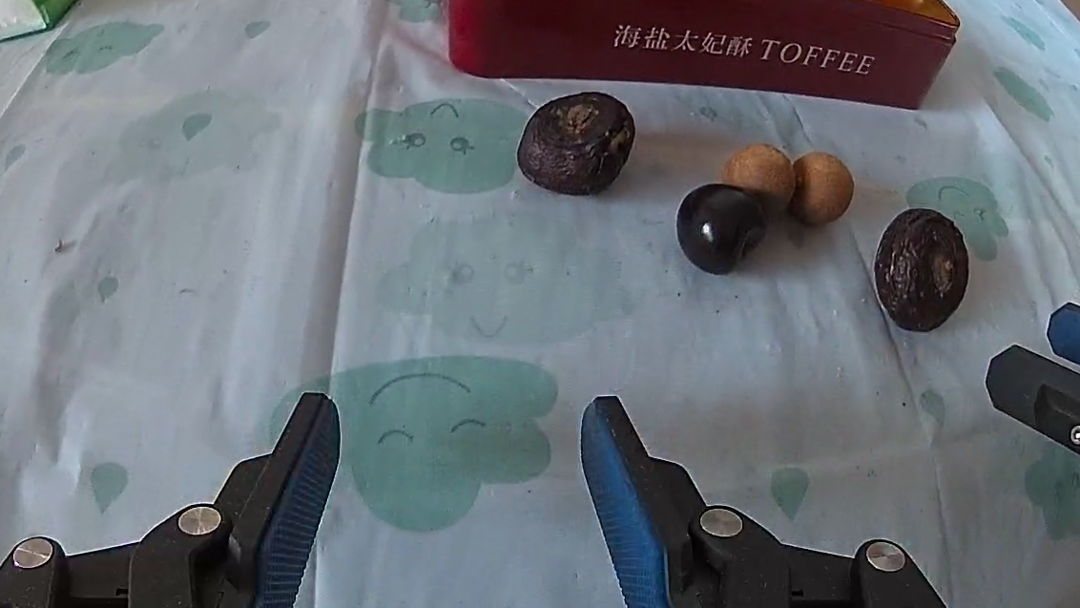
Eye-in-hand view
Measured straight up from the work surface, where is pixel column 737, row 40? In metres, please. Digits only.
0.023
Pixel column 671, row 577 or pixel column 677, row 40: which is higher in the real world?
pixel column 671, row 577
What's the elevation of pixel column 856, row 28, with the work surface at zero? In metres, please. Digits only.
0.037
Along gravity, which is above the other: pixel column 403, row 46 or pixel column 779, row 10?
pixel column 779, row 10
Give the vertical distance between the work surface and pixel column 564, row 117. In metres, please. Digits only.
0.019
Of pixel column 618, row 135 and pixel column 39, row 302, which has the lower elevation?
pixel column 39, row 302
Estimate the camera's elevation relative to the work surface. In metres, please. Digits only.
0.136
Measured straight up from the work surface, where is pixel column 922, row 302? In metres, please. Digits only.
0.016
